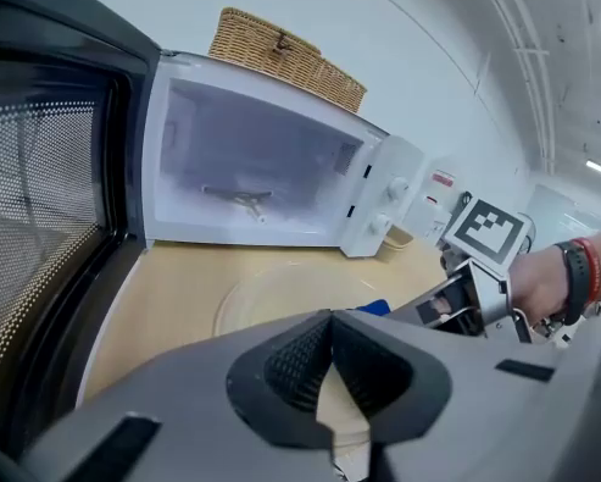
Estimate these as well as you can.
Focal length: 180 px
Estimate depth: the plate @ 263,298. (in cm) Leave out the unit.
23.9
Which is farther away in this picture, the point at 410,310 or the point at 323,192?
point at 323,192
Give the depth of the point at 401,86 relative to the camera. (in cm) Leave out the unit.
91.1
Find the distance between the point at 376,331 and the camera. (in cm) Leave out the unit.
8.0
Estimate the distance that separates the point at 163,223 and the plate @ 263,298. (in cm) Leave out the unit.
17.0
